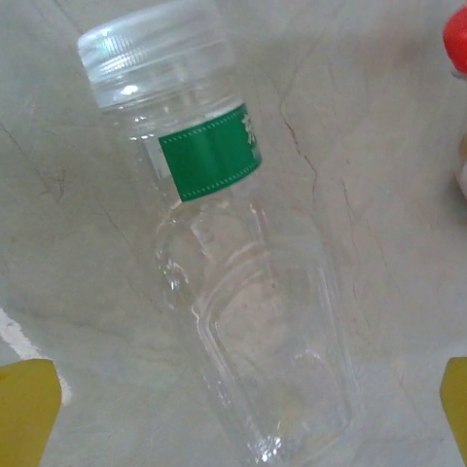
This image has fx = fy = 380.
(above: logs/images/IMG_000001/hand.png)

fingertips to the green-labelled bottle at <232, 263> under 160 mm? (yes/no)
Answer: Yes.
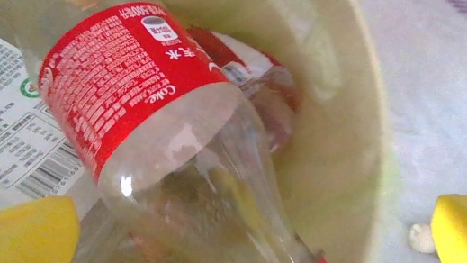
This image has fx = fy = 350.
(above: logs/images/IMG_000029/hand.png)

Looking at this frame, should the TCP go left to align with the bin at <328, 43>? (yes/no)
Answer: No.
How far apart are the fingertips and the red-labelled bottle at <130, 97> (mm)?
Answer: 53
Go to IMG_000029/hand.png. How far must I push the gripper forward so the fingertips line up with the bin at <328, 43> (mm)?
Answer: 93
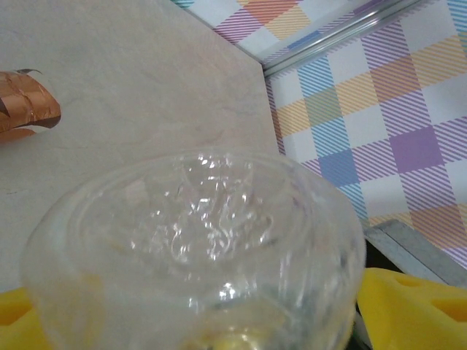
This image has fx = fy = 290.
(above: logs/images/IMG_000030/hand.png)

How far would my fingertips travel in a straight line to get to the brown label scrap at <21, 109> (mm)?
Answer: 238
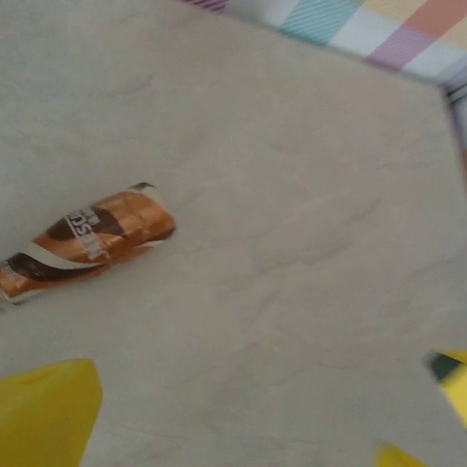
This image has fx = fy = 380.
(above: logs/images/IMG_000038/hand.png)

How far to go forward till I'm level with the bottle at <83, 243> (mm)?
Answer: 194
